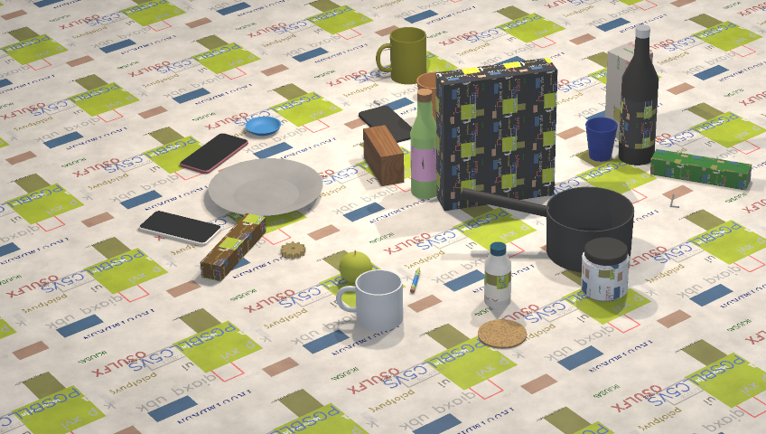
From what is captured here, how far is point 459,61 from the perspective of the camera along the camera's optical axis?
4569 millimetres

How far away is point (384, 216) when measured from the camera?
3.980 m

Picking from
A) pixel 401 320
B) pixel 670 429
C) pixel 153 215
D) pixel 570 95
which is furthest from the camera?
pixel 570 95

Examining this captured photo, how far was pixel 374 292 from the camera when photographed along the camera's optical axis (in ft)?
12.082

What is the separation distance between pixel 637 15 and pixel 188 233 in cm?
140.8

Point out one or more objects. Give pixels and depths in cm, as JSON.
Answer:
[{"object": "jar", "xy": [605, 269], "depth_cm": 365.3}, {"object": "block", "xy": [383, 155], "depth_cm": 405.1}]

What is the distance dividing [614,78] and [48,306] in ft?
4.263

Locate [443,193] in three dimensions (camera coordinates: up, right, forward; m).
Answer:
(0.047, 0.122, 3.980)

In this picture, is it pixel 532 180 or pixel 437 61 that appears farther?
pixel 437 61

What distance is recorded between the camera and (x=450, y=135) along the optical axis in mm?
3905

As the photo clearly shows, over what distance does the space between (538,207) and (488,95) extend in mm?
250

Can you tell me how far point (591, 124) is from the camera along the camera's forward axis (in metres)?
4.159

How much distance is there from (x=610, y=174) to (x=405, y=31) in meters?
0.667

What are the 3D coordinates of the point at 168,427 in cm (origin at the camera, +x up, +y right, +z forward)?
(-36.2, -37.0, 339.1)

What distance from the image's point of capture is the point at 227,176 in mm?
4099

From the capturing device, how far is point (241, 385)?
3.491 meters

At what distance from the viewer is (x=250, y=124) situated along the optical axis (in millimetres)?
4306

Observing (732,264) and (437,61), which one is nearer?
(732,264)
